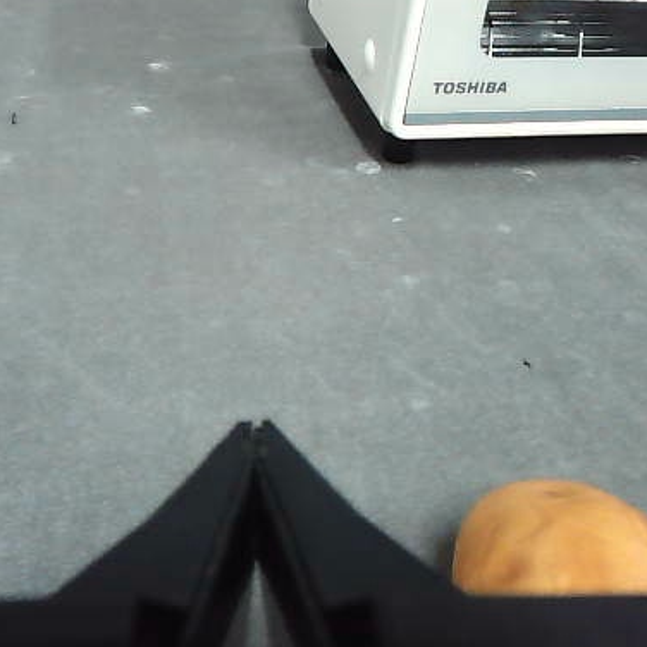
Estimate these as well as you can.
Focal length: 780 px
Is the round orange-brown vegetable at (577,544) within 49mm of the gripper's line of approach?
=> Nope
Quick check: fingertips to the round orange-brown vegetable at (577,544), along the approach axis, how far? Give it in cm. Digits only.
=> 4.5
